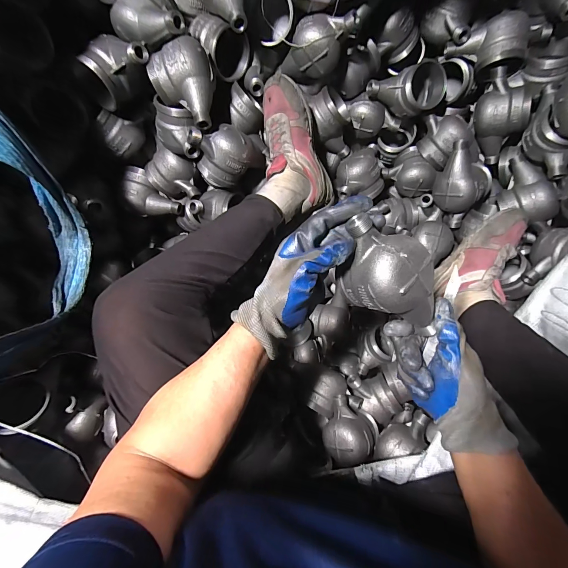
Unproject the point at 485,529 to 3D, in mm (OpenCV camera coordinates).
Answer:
(183, 223, 269)

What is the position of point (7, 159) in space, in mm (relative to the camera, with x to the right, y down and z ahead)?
(-317, -142, 341)

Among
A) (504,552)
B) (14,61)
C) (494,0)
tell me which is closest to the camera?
(504,552)

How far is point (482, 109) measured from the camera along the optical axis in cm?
53.8

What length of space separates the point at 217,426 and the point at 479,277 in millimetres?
477

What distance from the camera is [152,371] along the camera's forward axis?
0.31 meters

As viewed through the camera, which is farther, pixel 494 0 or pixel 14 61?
pixel 494 0

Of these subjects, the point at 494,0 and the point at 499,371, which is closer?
the point at 499,371

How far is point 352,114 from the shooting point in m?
0.58

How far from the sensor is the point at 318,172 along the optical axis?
0.53 metres

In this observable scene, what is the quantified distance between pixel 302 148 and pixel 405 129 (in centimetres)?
27.8

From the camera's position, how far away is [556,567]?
0.780 feet

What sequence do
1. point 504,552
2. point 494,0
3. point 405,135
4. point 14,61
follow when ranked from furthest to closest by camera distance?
point 405,135, point 494,0, point 14,61, point 504,552

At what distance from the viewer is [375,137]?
2.059 ft

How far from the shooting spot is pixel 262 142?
0.57 metres

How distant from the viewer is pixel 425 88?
1.879 ft

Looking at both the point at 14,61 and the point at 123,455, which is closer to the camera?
the point at 123,455

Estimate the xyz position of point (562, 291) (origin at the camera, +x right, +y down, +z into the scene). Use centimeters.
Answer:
(40.8, 1.0, 43.5)

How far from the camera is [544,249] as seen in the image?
1.652 feet

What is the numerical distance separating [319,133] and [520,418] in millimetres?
563

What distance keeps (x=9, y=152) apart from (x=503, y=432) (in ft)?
1.99

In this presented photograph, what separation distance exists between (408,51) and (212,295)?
0.61 m

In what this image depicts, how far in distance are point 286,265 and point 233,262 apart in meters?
0.14
